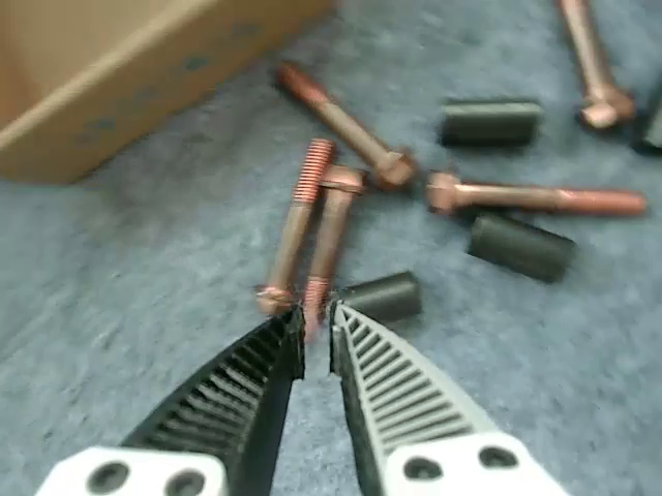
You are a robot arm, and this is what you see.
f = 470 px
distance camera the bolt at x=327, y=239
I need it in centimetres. 18.6
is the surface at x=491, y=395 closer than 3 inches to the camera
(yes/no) No.
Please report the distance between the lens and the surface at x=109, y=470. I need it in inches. 2.9
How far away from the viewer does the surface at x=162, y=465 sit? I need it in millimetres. 73
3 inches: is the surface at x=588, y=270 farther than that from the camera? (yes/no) Yes.
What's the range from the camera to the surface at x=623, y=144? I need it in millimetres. 168
